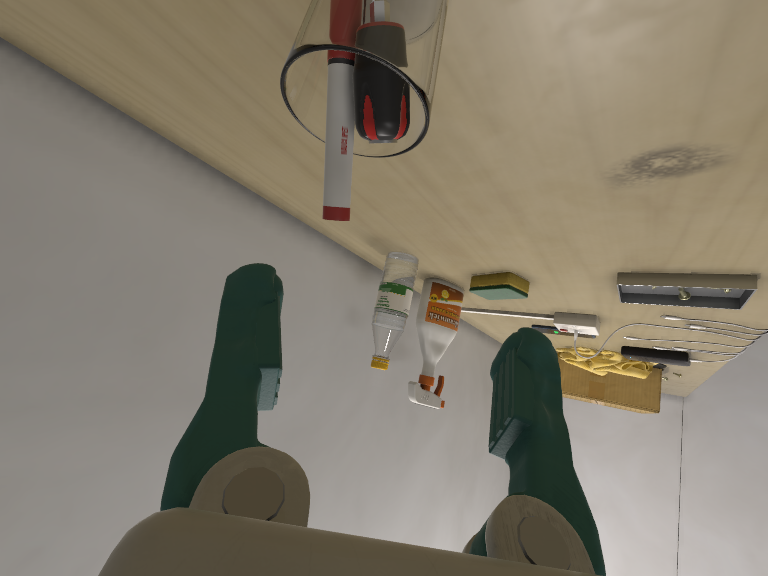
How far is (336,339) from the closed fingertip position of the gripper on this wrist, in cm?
61.5

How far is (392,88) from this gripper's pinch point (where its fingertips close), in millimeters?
137

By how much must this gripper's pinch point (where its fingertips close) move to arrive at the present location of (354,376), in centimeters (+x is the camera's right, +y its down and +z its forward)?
(-6.6, 17.6, 65.0)

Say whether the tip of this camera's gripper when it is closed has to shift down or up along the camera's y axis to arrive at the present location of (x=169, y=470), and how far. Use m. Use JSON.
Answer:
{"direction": "down", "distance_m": 0.019}

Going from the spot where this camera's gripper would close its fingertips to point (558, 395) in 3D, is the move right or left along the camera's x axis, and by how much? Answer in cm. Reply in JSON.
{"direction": "right", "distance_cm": 4.5}

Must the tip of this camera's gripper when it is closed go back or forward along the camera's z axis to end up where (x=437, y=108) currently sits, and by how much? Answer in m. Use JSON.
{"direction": "forward", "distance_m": 0.183}

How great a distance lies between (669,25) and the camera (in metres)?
0.20

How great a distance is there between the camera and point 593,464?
82.05 inches

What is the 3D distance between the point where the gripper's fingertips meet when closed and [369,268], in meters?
0.68

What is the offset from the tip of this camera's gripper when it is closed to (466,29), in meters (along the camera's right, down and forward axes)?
(0.050, -0.177, 0.111)

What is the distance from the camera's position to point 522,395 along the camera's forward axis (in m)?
0.10

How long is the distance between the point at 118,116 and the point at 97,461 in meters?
0.39

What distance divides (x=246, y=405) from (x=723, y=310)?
2.626 ft

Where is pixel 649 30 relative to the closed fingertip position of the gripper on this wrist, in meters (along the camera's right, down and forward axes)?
(0.150, -0.160, 0.087)

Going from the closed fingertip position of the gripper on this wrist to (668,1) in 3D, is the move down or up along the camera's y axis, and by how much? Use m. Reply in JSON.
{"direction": "up", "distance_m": 0.164}

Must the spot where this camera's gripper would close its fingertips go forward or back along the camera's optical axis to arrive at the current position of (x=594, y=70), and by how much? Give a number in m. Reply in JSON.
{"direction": "forward", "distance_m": 0.119}

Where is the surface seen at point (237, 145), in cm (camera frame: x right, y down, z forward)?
(-17.5, -17.0, 43.6)

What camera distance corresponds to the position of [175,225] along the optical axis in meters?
0.47

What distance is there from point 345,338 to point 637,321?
2.044 feet

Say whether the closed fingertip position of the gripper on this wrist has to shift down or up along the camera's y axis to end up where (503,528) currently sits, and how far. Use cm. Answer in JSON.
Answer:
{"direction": "down", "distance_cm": 3.1}
